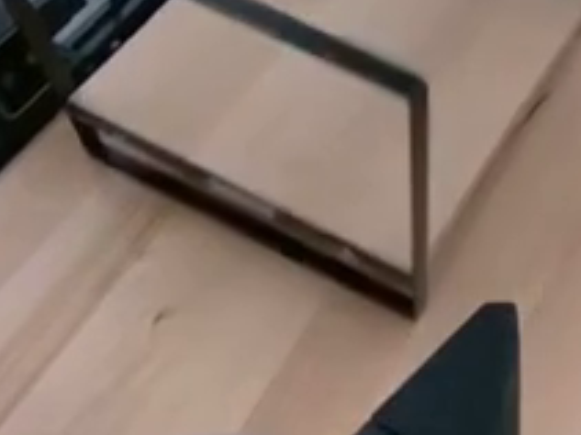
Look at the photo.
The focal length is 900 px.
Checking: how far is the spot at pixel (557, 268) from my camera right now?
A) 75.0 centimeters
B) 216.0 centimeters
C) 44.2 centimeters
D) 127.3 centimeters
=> C
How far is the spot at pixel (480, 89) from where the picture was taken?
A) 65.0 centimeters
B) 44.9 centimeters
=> B
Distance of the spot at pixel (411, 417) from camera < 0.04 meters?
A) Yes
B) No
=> B
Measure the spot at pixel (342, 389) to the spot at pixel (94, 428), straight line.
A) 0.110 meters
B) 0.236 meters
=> A
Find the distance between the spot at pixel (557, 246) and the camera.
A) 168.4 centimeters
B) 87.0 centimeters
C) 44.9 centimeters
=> C
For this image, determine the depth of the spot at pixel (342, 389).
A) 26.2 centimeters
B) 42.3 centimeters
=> B
